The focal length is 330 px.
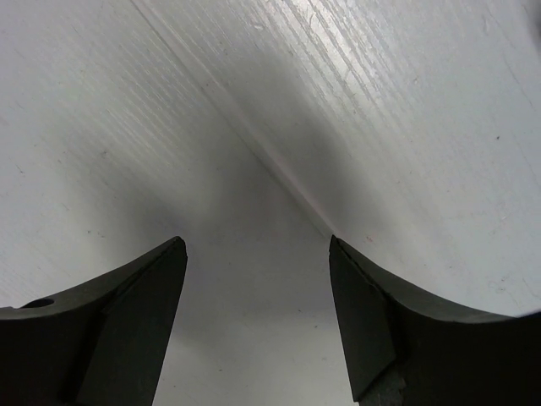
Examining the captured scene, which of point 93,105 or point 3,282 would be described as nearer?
point 93,105

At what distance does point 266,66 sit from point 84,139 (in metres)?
0.083

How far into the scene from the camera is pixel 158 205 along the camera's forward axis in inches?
5.92

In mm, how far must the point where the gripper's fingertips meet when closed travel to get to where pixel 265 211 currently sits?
15

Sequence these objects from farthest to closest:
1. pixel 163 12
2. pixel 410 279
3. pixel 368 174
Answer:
pixel 410 279 > pixel 368 174 > pixel 163 12

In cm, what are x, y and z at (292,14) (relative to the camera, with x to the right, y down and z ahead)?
(0.8, -7.1, 12.0)

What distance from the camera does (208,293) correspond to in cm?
16.9

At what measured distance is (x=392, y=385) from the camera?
0.075 meters

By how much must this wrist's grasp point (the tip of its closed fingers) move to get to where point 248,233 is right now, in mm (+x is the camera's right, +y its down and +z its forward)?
(-4, -4, 6)

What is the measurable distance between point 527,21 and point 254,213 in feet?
0.417

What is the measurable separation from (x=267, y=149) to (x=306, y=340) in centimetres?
10.7

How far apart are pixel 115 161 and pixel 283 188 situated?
0.074 meters

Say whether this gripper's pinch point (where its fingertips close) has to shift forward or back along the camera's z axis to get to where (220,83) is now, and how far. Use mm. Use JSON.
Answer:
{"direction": "back", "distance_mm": 20}

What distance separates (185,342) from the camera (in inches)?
7.18

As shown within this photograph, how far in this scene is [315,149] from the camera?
13.9 cm

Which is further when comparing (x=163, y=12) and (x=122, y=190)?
(x=122, y=190)

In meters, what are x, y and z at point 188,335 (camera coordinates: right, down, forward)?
(-0.045, 0.070, 0.180)

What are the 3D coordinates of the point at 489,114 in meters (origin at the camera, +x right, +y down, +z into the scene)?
(0.089, -0.038, 0.133)

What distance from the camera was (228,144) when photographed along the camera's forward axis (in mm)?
139

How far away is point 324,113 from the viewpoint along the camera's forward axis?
13.4 cm

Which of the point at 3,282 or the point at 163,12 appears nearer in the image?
the point at 163,12

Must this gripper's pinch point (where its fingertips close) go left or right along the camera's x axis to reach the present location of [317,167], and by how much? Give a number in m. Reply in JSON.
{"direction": "right", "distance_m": 0.026}

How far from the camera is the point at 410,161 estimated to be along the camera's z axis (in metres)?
0.141

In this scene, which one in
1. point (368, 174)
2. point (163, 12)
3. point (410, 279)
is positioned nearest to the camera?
point (163, 12)

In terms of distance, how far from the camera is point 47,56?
0.127 m

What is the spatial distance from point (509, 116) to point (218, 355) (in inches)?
7.17

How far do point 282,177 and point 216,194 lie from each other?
30 millimetres
